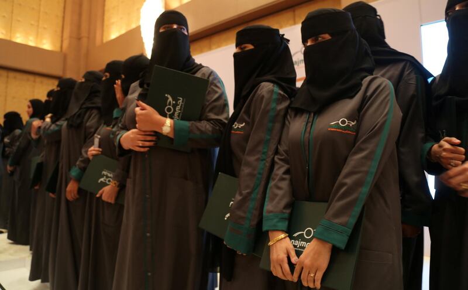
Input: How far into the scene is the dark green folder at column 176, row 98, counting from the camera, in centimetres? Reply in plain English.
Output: The depth of the dark green folder at column 176, row 98 is 213.7 centimetres.
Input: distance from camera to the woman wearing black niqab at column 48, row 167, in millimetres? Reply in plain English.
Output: Looking through the camera, the woman wearing black niqab at column 48, row 167 is about 3536 millimetres away.
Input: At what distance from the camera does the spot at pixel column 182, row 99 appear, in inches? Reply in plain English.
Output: Along the camera's viewing axis, the spot at pixel column 182, row 99 is 84.2 inches out.
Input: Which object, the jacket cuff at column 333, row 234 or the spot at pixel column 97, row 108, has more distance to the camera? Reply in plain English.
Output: From the camera's viewpoint, the farther of the jacket cuff at column 333, row 234 and the spot at pixel column 97, row 108 is the spot at pixel column 97, row 108.
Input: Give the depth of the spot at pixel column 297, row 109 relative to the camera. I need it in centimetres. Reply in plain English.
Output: Measured from the camera, the spot at pixel column 297, row 109 is 182.2 centimetres away.
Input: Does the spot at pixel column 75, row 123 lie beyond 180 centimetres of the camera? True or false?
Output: true
